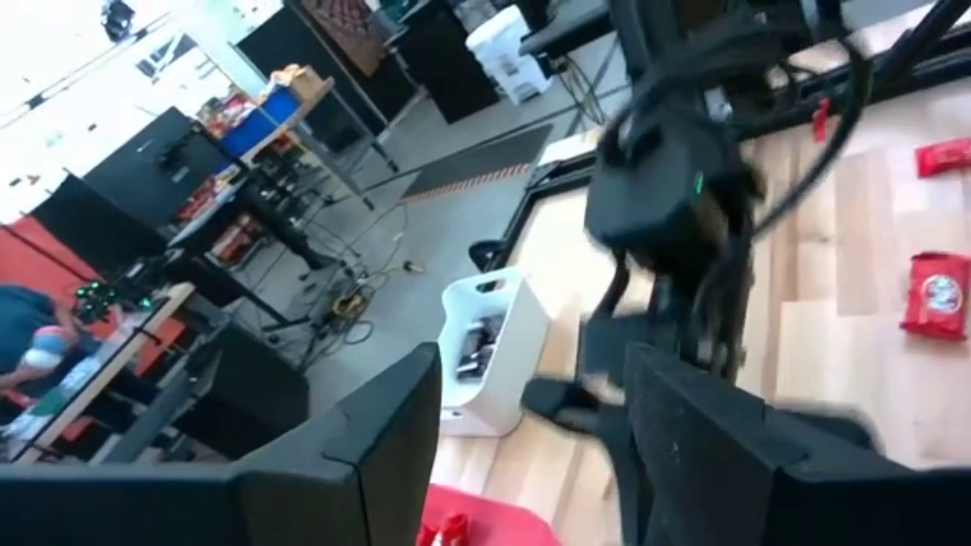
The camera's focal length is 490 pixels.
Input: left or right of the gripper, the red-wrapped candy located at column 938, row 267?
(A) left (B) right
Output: B
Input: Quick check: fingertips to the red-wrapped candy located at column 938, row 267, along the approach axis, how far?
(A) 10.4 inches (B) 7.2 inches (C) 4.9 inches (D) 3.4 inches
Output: A
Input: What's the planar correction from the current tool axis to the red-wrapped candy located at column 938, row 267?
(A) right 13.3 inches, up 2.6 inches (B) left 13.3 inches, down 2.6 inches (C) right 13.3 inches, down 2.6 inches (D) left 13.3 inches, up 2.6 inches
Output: C
